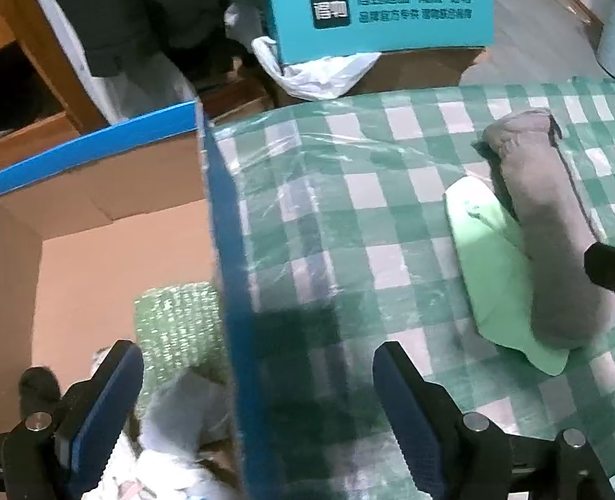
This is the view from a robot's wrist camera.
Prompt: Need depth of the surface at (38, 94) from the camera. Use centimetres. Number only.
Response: 82

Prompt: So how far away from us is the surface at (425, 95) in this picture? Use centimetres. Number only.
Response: 35

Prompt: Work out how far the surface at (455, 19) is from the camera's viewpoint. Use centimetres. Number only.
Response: 45

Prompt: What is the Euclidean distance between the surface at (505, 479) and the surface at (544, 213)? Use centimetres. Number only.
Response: 27

